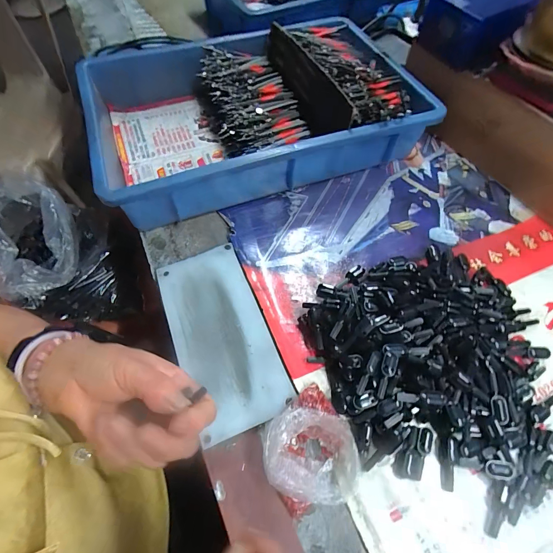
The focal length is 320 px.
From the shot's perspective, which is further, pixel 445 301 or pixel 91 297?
pixel 91 297

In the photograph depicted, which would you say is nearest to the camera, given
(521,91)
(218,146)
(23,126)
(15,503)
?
(15,503)

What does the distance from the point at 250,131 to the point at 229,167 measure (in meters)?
0.098

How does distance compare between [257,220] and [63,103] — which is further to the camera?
[63,103]

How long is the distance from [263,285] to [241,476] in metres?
0.183

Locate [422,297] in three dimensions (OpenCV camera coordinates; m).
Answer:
(0.152, 0.021, 0.331)

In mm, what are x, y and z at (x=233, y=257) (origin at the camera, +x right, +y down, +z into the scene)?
(-51, -23, 376)

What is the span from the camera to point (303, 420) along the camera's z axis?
10.36 inches

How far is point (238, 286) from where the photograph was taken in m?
0.353

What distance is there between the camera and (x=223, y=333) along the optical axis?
326 mm

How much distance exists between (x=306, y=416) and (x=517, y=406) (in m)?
0.198

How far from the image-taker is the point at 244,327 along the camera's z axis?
1.081 ft

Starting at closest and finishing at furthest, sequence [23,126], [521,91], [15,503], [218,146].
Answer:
1. [15,503]
2. [521,91]
3. [218,146]
4. [23,126]

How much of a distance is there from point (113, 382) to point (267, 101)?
1.319ft

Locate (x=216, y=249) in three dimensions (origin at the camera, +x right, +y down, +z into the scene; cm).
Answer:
(-7.2, -3.2, 38.1)

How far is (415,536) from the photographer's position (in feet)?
0.828

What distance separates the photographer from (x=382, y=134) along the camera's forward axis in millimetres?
394

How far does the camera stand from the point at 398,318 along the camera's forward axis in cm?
31.6

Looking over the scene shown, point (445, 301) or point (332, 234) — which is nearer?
point (445, 301)

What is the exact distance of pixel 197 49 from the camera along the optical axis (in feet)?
1.674

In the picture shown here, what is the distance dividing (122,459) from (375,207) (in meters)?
0.385

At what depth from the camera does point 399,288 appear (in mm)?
335

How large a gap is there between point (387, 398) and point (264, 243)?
217mm
